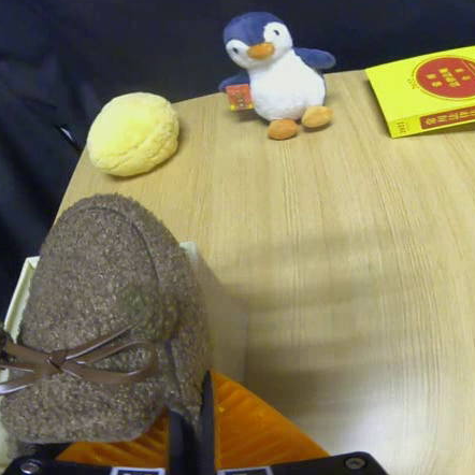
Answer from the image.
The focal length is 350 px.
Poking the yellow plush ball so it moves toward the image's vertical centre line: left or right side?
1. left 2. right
1. left
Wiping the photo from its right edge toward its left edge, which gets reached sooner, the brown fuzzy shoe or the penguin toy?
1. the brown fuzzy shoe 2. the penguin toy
2. the penguin toy
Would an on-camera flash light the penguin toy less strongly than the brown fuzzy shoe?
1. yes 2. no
1. yes
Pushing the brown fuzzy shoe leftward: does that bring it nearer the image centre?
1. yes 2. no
2. no
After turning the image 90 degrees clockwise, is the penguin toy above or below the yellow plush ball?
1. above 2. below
2. below
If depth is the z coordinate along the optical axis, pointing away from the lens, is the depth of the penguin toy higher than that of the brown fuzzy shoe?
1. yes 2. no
1. yes
